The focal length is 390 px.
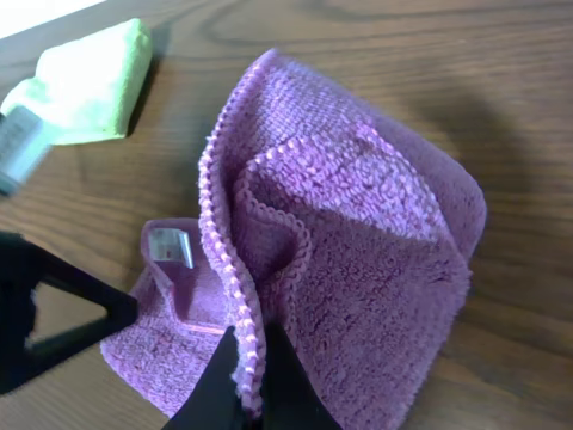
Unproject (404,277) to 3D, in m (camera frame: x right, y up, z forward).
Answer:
(0.038, -0.020, 0.130)

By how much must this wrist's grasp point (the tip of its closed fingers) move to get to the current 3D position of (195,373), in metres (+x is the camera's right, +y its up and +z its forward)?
(-0.038, -0.046, 0.100)

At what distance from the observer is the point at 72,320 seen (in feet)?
0.905

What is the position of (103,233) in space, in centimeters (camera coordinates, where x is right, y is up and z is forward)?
(-14.8, -1.5, 30.0)

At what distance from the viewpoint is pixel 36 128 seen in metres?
0.174

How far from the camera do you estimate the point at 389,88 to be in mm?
241

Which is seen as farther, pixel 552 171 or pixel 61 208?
pixel 61 208

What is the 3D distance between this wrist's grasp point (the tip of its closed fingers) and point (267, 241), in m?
0.029

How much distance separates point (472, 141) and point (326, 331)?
142mm

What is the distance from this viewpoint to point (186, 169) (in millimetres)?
288

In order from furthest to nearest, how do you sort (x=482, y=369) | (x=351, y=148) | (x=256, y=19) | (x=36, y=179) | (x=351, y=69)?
(x=36, y=179) > (x=256, y=19) > (x=351, y=69) > (x=482, y=369) > (x=351, y=148)

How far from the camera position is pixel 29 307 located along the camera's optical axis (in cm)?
16.3

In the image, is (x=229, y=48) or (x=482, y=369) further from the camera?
(x=229, y=48)

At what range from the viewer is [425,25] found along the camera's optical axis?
24.8 cm

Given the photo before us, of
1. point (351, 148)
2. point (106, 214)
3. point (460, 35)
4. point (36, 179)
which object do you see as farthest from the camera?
point (36, 179)

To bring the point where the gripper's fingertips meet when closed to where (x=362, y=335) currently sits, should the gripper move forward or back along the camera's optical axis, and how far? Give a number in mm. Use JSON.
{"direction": "forward", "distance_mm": 28}

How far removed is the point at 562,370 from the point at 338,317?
101mm

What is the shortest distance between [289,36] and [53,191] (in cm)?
26.3

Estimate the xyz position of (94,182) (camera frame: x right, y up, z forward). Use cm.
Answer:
(-17.2, 3.0, 33.3)

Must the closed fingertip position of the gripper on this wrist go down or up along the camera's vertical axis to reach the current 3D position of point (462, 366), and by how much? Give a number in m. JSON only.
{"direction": "down", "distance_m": 0.029}

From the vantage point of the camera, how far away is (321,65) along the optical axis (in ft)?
0.895

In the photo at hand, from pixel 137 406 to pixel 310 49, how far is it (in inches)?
10.43

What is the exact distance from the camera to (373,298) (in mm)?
125

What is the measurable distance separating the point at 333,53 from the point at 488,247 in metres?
0.166

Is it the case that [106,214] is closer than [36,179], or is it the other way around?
[106,214]

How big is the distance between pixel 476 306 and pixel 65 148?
0.387 meters

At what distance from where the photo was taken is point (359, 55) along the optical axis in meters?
0.261
